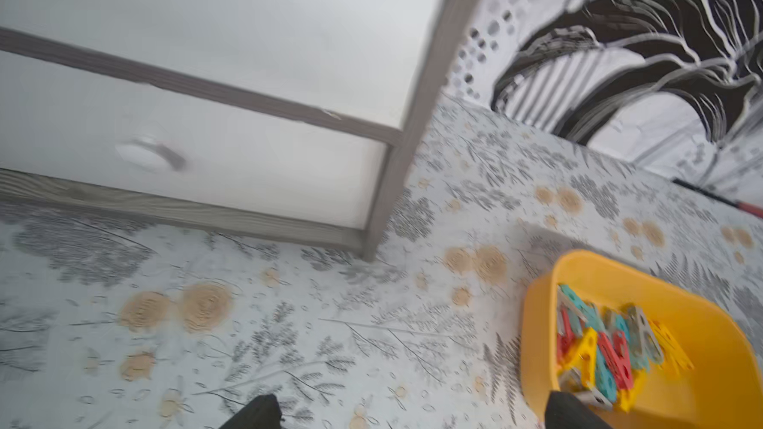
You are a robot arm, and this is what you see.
State the distance between the gripper fingertips and the red clothespin at (622, 374).
(a) 6.7 cm
(b) 14.4 cm
(c) 31.1 cm
(d) 67.0 cm
c

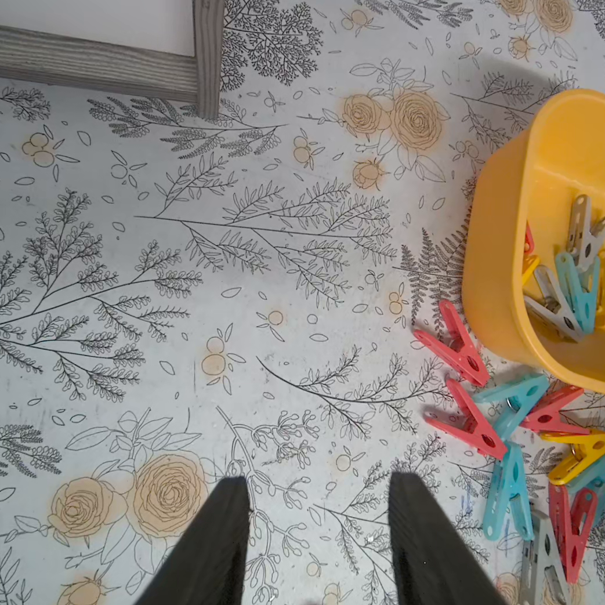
State the distance between the gripper fingertips and the teal clothespin at (510, 478).
(a) 20.7 cm
(b) 10.2 cm
(c) 5.0 cm
a

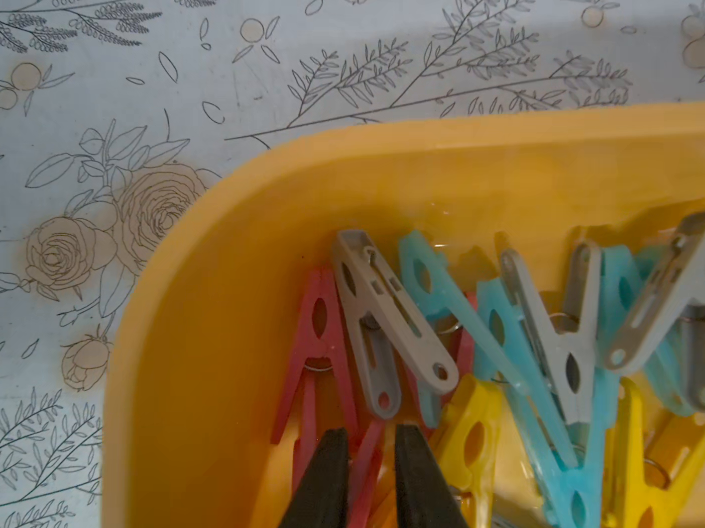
State the distance between the gripper fingertips and the red clothespin at (322, 345).
(a) 3.1 cm
(b) 6.3 cm
a

